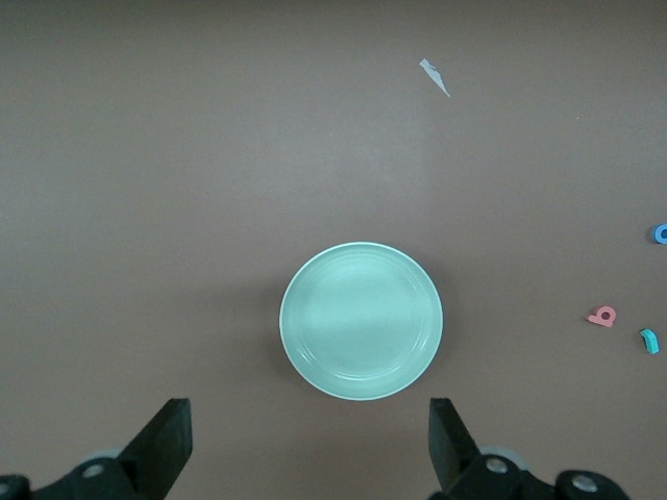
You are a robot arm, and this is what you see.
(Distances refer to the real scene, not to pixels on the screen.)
Input: Say how far point (261, 349) is from point (260, 483).
Output: ~18.6 cm
Input: I'd like the distance from the camera to point (195, 72).
Output: ~48.1 cm
Input: what's the real distance point (231, 271) to point (108, 61)
Output: ~29.1 cm
Input: Estimate the camera's range to point (293, 309).
Output: ~49.5 cm
